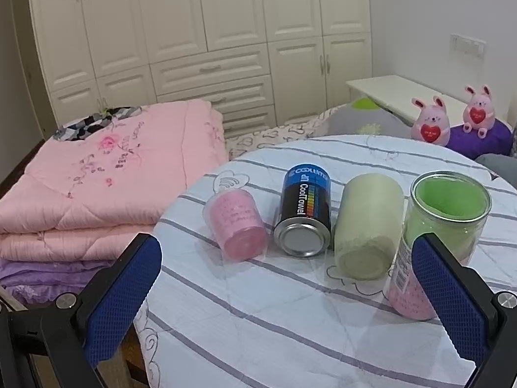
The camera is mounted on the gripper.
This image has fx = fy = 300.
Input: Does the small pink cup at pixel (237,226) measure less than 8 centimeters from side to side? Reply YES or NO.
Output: YES.
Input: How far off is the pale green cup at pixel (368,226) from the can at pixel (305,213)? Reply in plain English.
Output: Best guess: 6.8 centimeters.
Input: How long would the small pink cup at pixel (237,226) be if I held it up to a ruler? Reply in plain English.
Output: About 8.7 centimeters, I think.
